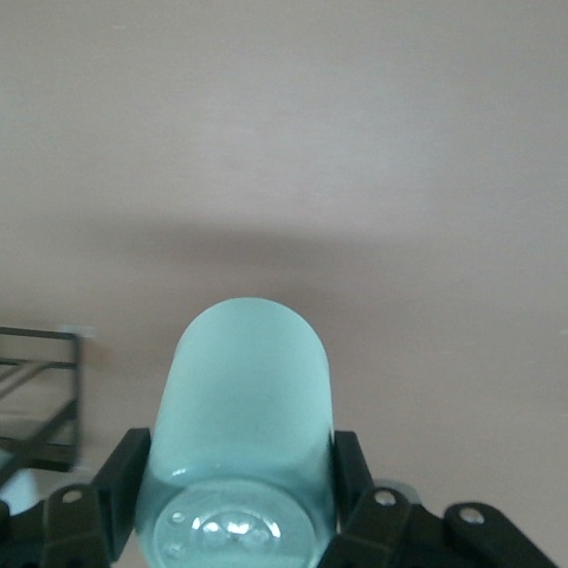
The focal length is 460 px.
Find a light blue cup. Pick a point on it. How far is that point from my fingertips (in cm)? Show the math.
Where the fingertips would meet: at (244, 452), depth: about 16.4 cm
Light blue cup: at (237, 490), depth: about 12.1 cm
Ahead = object depth - fingertip depth = 12.1 - 16.4 = -4.3 cm
Right of the fingertips: about 0.1 cm
Down from the fingertips: about -0.6 cm
Distance = sqrt(ahead^2 + right^2 + down^2) = sqrt((-4.3)^2 + 0.1^2 + (-0.6)^2) = 4.3 cm
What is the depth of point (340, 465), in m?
0.13
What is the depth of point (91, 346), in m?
0.41
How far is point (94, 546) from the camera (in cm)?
9.0
